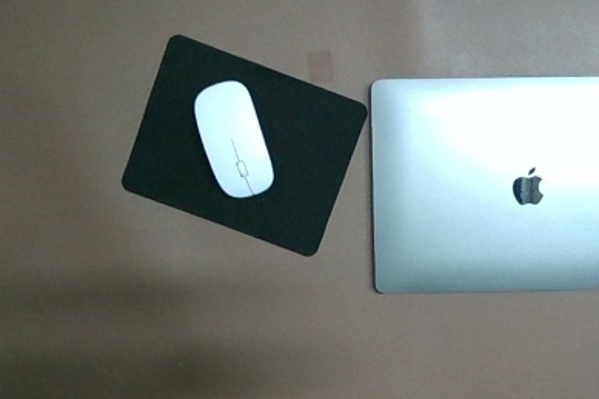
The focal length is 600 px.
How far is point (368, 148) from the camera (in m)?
0.59
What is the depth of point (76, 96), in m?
0.59
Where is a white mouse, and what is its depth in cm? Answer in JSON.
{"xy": [237, 151], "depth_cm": 57.1}
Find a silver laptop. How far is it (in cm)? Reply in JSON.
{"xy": [518, 185], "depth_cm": 59.1}
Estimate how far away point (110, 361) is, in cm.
61.7
